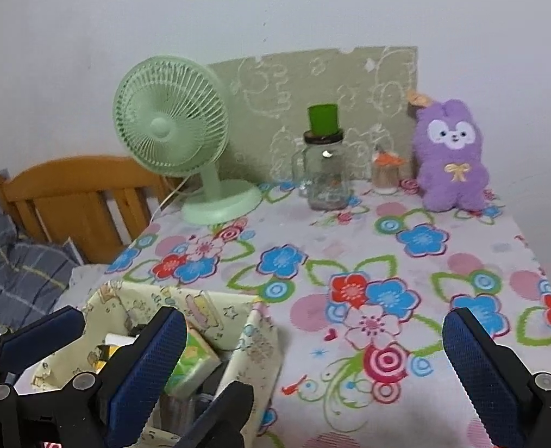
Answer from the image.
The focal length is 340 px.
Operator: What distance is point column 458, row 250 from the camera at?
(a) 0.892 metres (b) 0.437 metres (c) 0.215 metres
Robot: b
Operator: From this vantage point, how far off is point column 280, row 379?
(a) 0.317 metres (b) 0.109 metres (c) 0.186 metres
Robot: a
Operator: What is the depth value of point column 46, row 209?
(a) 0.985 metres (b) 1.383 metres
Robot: a
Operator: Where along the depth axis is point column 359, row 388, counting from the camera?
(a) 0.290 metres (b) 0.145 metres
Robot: a
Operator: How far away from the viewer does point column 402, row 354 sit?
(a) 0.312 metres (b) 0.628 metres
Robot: a
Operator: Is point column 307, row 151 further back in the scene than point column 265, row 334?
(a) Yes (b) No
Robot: a
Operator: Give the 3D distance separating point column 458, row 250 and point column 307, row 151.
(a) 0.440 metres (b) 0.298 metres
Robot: b
